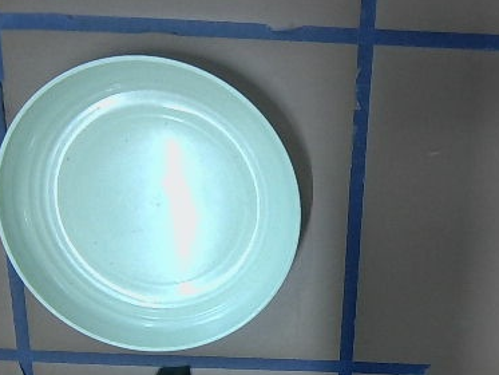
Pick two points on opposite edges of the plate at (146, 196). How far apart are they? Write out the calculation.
Actual span ~ 19.9 cm
Opposite edges: (146, 56), (146, 350)
Span in pixels = 350 - 56 = 294 px
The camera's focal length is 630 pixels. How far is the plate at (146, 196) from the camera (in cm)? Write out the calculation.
Depth = focal length * actual span / span in pixels = 630 * 19.9 / 294 = 42.6 cm
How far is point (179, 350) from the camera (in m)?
0.465
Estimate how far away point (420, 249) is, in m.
0.443
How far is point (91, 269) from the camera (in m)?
0.436
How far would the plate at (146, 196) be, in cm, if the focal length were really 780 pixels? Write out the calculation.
Depth = focal length * actual span / span in pixels = 780 * 19.9 / 294 = 52.8 cm
